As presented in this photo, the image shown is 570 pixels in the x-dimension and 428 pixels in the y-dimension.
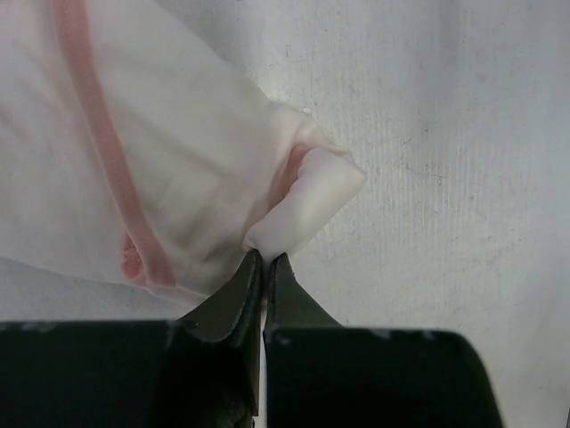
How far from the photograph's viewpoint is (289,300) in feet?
0.299

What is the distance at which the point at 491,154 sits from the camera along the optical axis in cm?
19.3

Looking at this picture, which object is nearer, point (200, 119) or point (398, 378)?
point (398, 378)

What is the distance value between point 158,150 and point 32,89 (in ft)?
0.143

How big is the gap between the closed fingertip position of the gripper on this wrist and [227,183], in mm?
37

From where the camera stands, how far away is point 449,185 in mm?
189

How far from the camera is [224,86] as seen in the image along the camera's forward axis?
0.135m

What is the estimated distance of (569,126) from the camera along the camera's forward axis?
207 mm

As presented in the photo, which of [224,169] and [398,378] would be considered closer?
[398,378]

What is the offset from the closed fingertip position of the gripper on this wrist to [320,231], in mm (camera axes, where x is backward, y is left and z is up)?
(-19, -23, 11)

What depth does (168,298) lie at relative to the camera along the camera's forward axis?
0.150 meters

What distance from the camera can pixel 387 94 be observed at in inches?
6.36

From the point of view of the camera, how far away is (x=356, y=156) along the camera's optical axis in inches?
6.50

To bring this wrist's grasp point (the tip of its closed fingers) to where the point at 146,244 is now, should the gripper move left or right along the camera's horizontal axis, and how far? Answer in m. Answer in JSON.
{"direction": "left", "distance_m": 0.050}

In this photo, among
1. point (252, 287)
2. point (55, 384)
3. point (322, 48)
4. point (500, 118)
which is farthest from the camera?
point (500, 118)

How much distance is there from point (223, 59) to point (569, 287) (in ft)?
0.936

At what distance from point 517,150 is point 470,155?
3.4 cm

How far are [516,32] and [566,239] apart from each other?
0.480 feet

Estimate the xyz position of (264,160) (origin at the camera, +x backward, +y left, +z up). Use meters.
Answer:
(-0.148, 0.008, 0.024)

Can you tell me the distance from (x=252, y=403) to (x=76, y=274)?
0.333 feet

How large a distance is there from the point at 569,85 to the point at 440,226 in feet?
0.362

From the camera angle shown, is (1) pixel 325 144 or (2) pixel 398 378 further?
(1) pixel 325 144

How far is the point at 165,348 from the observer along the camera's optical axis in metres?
0.032

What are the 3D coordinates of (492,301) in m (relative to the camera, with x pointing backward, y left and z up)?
(-0.229, -0.138, -0.055)

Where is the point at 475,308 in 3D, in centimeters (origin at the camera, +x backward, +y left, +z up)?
(-22.5, -12.5, -5.8)

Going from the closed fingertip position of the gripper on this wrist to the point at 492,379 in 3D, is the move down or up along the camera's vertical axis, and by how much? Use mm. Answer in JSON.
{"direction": "down", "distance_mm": 101}

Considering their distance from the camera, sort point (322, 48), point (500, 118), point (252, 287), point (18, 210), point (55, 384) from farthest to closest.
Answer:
point (500, 118) → point (322, 48) → point (18, 210) → point (252, 287) → point (55, 384)
